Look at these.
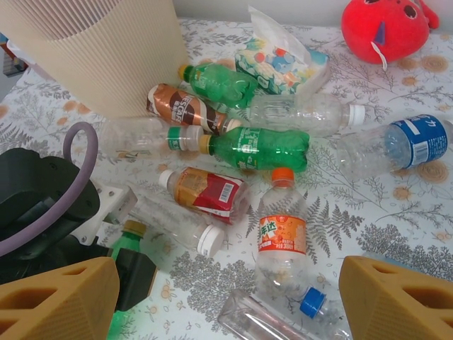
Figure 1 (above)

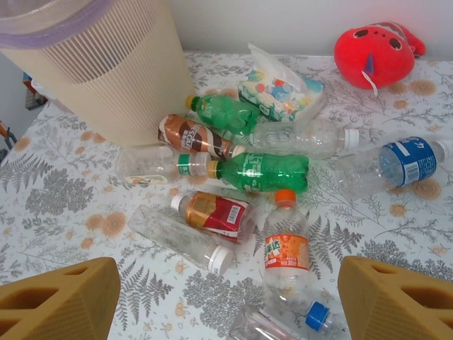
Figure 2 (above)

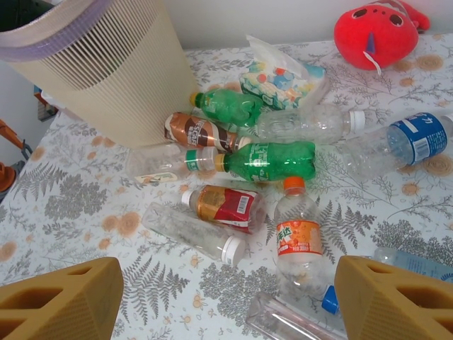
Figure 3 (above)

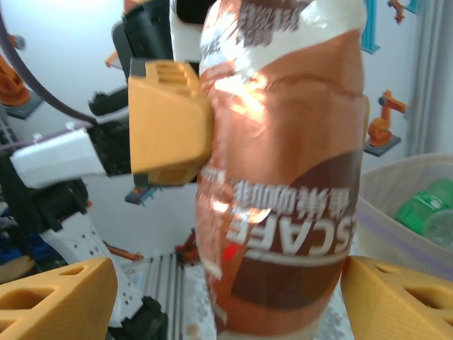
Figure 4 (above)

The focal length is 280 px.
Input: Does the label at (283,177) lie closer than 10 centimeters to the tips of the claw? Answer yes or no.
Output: Yes
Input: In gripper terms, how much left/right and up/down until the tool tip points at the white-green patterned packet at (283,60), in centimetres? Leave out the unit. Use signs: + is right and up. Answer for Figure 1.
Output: [+8.9, +3.2]
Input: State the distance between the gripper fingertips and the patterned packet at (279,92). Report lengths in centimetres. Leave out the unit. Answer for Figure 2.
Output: 43.5
